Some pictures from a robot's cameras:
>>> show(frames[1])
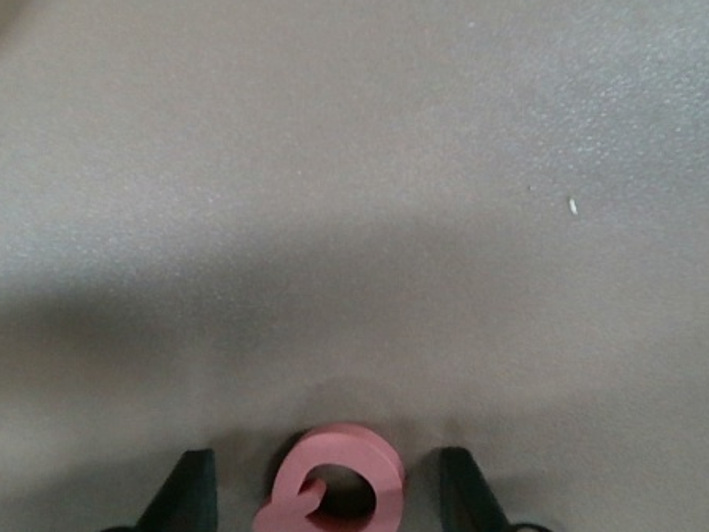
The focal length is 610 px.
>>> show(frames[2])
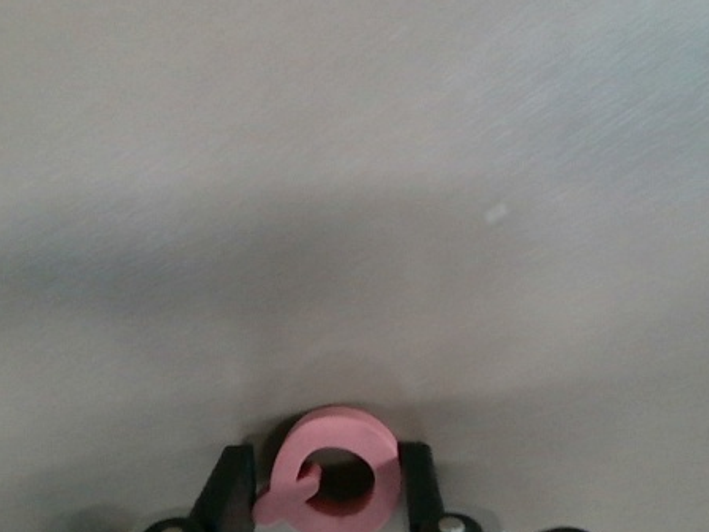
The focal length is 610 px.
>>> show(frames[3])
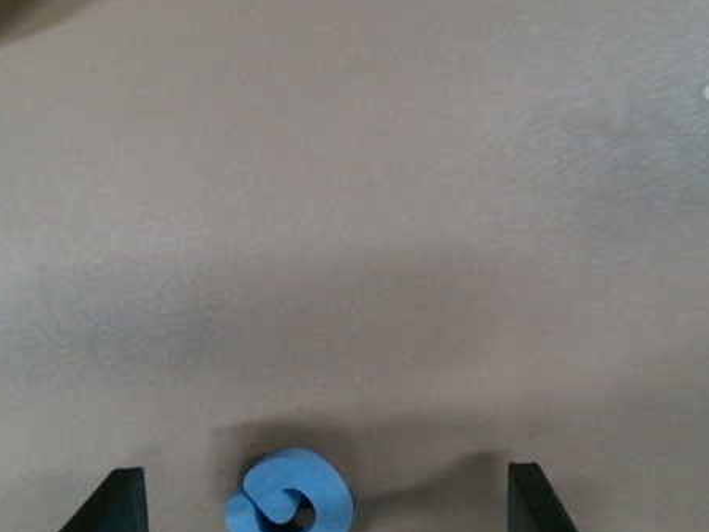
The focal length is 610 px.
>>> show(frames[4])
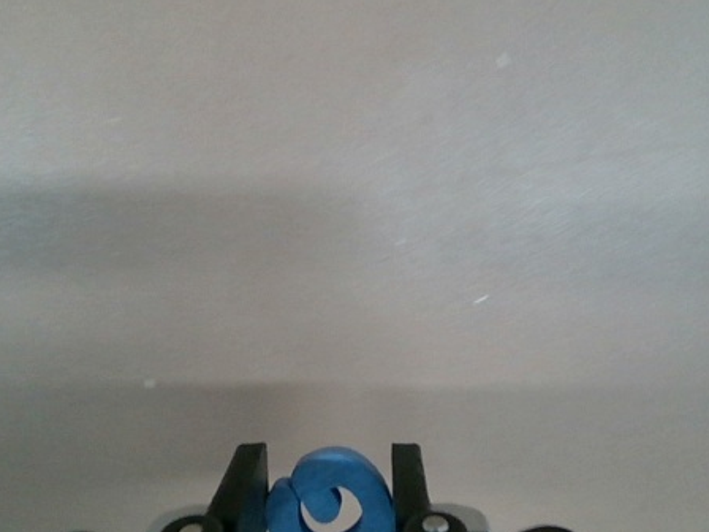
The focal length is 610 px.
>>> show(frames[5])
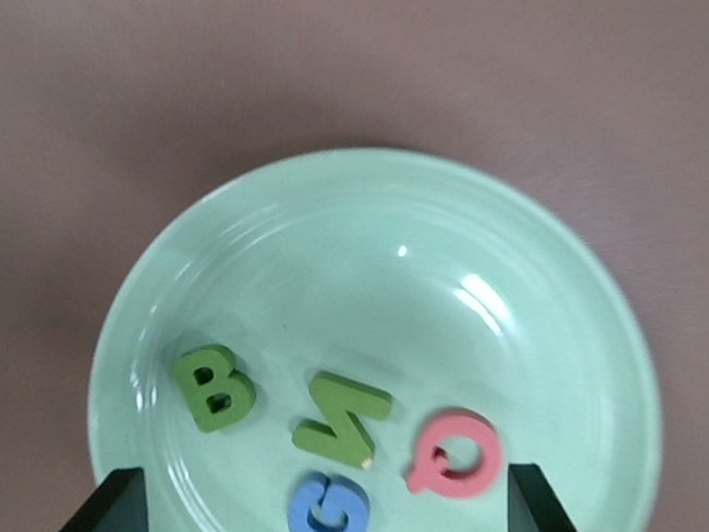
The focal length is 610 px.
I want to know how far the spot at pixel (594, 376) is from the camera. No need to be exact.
approx. 210 mm
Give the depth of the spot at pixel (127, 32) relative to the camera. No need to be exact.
approx. 227 mm
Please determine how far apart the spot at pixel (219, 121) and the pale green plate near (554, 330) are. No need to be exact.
approx. 143 mm
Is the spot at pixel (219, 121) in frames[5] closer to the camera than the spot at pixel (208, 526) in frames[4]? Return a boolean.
false
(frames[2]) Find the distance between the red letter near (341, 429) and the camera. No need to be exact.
approx. 144 mm
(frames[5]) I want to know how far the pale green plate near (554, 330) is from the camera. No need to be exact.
approx. 213 mm
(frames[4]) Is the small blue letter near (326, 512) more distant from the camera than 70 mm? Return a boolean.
true
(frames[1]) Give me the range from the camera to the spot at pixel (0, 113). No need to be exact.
approx. 157 mm
